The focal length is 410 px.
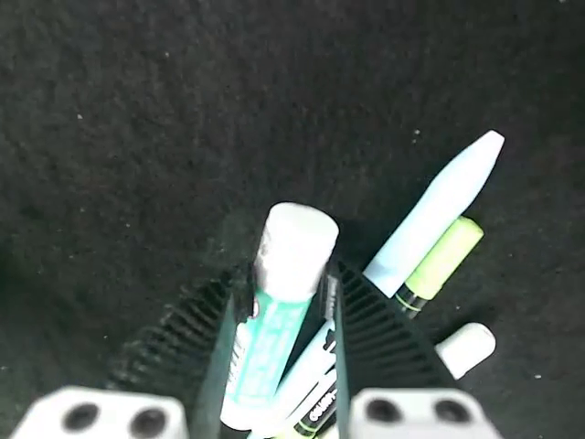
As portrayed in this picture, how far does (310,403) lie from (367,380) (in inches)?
2.92

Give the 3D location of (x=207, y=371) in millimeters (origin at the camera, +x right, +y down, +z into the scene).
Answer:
(-17, 33, 88)

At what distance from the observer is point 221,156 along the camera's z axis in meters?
0.119

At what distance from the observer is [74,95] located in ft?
0.371

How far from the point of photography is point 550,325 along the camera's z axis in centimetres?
14.5

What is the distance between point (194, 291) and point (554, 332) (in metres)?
0.126

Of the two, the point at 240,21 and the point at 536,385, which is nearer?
the point at 240,21

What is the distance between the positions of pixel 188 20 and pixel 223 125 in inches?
1.06

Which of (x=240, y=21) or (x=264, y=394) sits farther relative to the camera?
(x=264, y=394)

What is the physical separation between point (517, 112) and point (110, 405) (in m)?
0.117

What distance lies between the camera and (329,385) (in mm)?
146

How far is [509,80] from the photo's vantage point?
0.349 ft

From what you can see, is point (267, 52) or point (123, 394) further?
point (267, 52)

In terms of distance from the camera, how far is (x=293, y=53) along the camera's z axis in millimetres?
105

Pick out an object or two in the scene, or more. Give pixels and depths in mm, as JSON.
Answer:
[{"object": "white pen", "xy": [466, 343], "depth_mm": 137}, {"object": "green marker", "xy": [443, 261], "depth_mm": 123}, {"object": "blue pen", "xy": [439, 210], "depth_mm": 116}, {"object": "glue stick", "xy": [292, 241], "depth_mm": 115}]

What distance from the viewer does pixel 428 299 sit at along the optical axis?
13.0 cm

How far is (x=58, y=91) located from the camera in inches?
4.44

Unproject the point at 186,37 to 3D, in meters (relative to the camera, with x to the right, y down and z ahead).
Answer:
(-0.025, -0.044, 0.105)
